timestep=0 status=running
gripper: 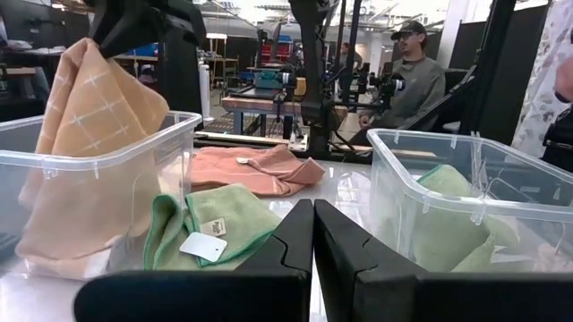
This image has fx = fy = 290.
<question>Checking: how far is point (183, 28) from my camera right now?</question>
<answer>around 33.5 cm</answer>
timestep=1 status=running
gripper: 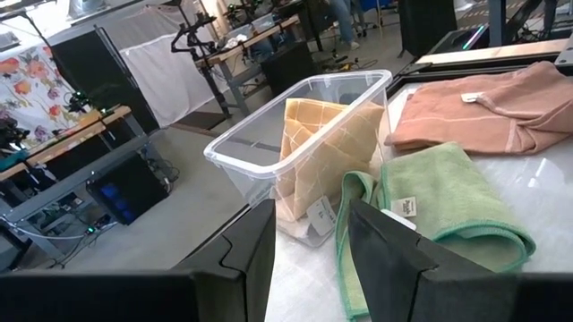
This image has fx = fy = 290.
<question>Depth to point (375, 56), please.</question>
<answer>around 386.8 cm</answer>
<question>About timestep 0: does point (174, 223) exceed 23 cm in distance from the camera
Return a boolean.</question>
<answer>true</answer>
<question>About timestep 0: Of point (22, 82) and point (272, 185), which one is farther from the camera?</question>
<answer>point (22, 82)</answer>
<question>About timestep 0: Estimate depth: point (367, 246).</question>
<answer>around 6.9 cm</answer>
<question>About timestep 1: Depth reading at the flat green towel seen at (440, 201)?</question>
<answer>around 32.9 cm</answer>
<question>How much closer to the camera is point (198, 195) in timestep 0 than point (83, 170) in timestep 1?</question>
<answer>215.4 cm</answer>
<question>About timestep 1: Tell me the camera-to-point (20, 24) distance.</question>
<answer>around 358.6 cm</answer>
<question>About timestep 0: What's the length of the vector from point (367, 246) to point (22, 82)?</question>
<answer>around 463.0 cm</answer>
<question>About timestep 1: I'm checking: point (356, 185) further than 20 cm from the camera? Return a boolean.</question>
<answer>true</answer>
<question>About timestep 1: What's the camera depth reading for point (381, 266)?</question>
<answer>around 7.7 cm</answer>
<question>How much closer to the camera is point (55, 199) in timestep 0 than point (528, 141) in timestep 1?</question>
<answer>12.1 cm</answer>
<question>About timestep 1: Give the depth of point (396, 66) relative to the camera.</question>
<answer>around 331.7 cm</answer>
